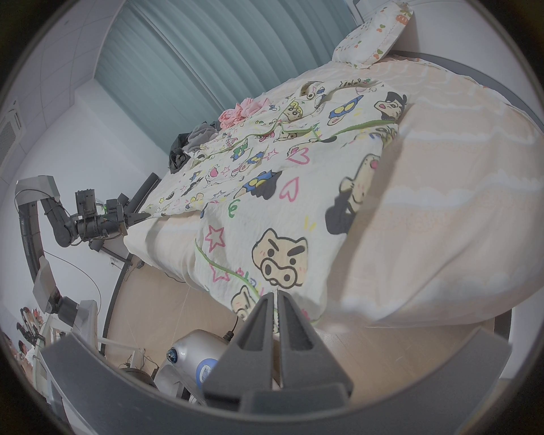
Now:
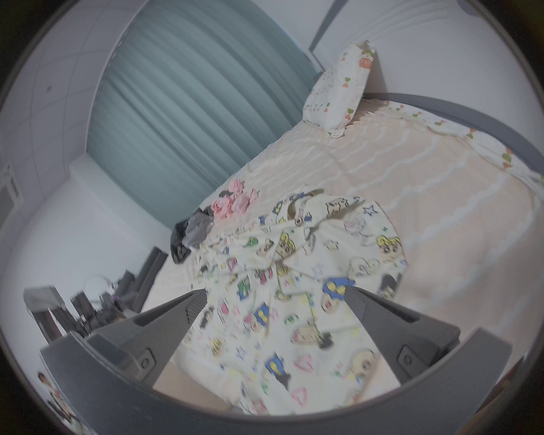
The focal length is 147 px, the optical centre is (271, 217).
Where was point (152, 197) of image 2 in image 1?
[157, 122]
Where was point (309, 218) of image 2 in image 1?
[322, 91]
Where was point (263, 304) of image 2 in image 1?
[259, 152]
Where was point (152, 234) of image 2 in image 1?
[152, 161]
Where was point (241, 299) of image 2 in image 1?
[235, 159]
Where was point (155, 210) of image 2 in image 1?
[158, 137]
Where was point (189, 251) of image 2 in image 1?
[187, 158]
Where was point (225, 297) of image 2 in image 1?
[217, 164]
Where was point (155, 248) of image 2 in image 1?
[152, 174]
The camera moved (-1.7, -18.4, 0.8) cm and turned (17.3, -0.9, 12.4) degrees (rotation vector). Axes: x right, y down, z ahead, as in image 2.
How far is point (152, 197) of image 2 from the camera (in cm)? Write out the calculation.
In image 1: (157, 122)
Lens distortion: too large to triangulate
Depth ≈ 207.3 cm
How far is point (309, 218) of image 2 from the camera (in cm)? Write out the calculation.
In image 1: (322, 91)
Lens distortion: too large to triangulate
Depth ≈ 26.7 cm
